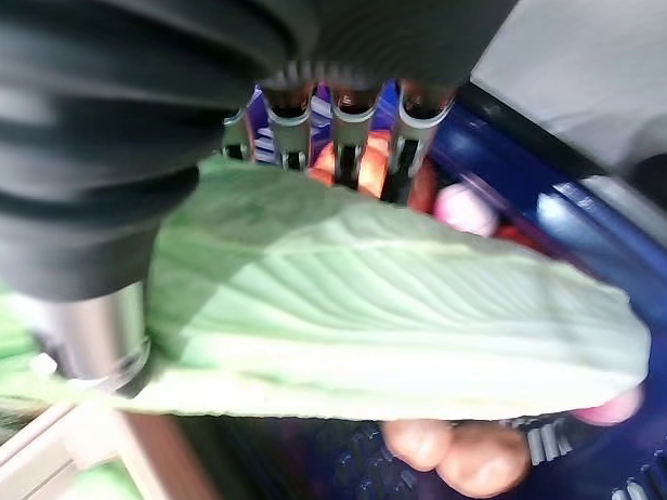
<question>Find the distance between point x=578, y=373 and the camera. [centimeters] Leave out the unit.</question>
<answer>13.9</answer>
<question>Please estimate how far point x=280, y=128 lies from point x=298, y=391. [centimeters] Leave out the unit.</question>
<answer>10.6</answer>
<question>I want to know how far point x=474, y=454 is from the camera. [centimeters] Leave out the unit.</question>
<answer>35.4</answer>
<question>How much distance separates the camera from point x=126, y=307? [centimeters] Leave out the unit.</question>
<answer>6.7</answer>
